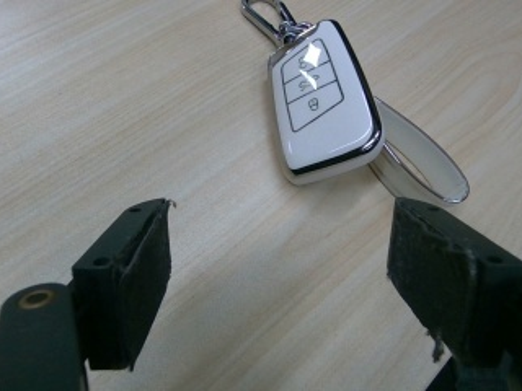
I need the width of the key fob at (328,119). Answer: 3.7 centimetres
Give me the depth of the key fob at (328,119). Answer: 13.4 centimetres
